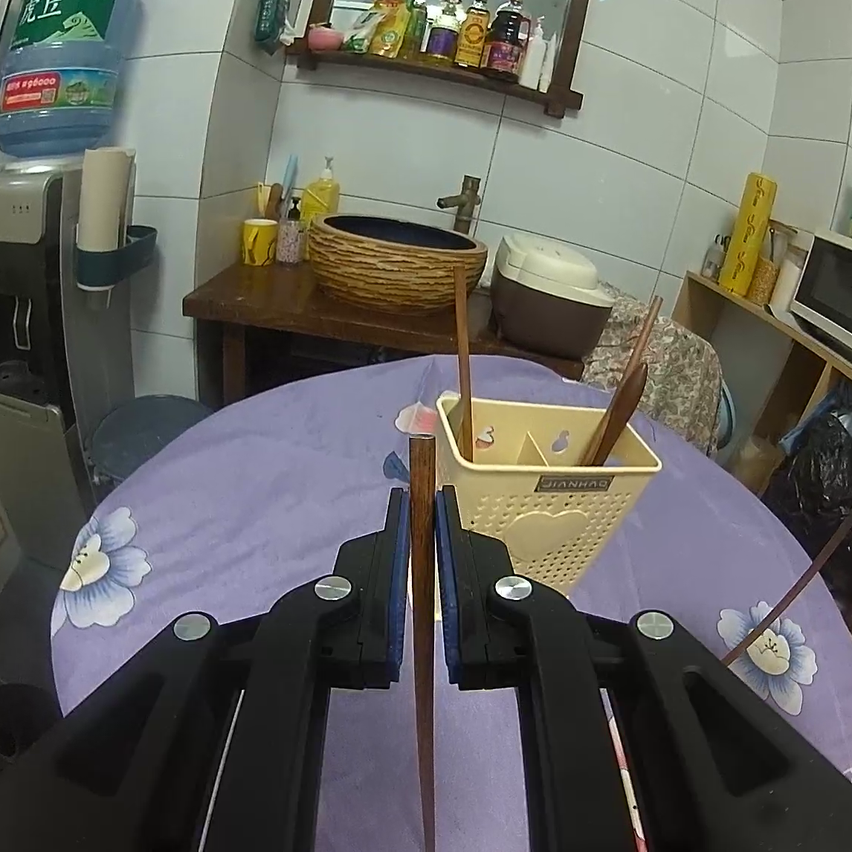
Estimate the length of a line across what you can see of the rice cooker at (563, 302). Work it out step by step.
Real size ≈ 22.9 cm
Edges: (492, 278), (608, 317)
Size in pixels = √((608 − 492)² + (317 − 278)²) = 122 px
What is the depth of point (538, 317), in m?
0.797
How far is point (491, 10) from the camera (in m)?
0.867
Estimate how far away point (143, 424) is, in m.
0.801
